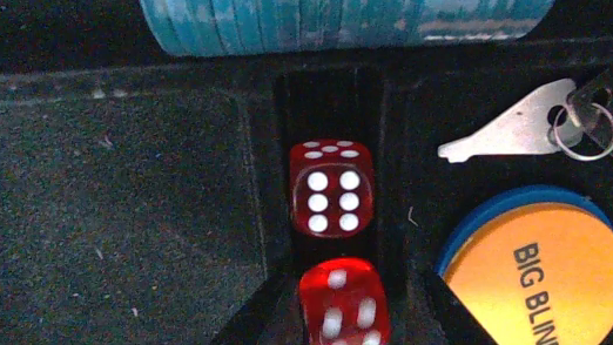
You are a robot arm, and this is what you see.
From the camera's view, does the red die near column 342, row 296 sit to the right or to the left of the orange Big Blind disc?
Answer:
Left
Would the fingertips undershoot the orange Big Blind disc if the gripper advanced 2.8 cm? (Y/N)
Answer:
N
